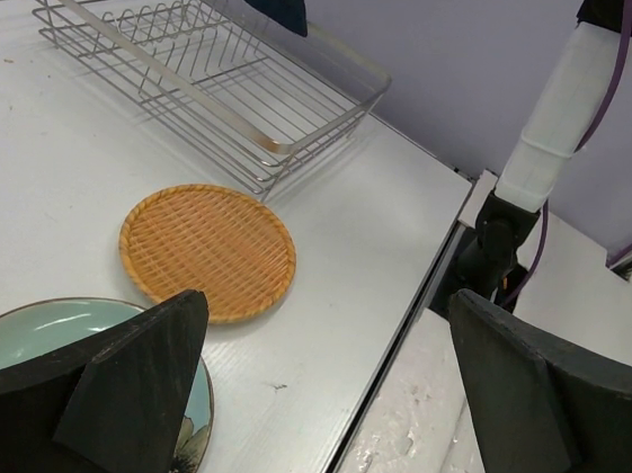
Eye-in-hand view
**Question:** Estimate how much forward motion is left before the fingertips draw even with the teal plate at (24, 333).
**Answer:** 3.1 inches

**Question:** Estimate the left/right move needed to align the gripper with the teal plate at (24, 333).
**Answer:** 9.6 inches left

